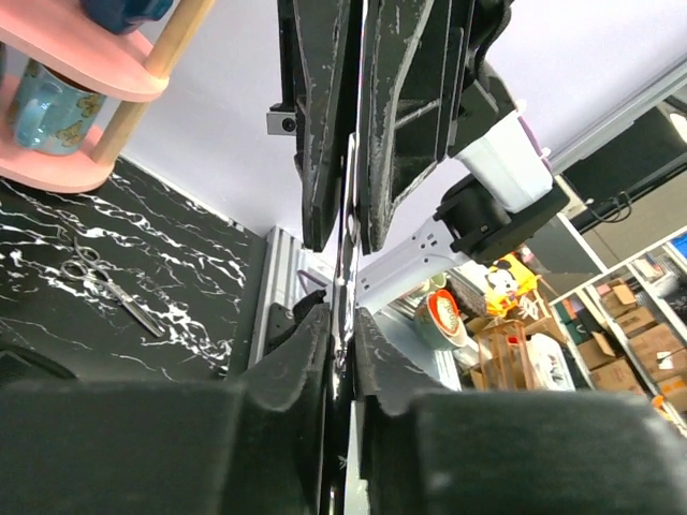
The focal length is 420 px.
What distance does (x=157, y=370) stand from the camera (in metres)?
0.085

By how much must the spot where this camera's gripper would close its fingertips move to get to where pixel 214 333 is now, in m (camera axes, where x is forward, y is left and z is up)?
(-0.037, 0.033, 0.000)

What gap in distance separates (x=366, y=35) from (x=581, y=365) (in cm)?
387.4

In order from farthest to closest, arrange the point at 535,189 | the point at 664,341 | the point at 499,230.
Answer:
the point at 664,341 → the point at 499,230 → the point at 535,189

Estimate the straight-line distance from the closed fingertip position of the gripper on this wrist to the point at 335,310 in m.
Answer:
0.038

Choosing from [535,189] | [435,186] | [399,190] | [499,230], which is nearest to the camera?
[399,190]

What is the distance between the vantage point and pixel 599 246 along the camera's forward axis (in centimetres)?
346.2

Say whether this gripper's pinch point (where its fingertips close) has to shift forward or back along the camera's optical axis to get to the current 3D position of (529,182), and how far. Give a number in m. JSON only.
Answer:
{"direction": "forward", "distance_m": 0.264}

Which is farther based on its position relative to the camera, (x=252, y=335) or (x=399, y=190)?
(x=252, y=335)

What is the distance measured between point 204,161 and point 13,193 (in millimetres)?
322

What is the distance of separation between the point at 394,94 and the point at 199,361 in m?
0.081

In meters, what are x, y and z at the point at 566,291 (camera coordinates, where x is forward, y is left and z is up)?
(3.725, -1.981, -0.268)

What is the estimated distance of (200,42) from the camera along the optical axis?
64.0 cm

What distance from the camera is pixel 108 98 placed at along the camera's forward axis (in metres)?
0.571

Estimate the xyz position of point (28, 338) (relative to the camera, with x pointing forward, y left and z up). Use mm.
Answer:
(433, 331, -81)

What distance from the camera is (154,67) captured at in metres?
0.520

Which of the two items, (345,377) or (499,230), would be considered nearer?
(345,377)

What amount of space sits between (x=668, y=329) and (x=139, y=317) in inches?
145.04

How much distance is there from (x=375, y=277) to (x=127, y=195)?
16.01 inches

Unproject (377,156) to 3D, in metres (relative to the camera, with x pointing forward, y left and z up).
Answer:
(0.102, -0.008, 0.026)

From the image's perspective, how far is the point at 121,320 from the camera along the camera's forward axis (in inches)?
20.41

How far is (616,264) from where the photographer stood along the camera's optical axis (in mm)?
3370

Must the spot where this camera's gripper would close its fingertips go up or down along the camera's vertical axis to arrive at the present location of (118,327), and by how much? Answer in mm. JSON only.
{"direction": "down", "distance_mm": 62}

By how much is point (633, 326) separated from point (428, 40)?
12.585 ft

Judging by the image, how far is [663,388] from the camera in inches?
115.50

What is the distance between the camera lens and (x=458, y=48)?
148mm

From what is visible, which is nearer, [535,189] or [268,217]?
[535,189]
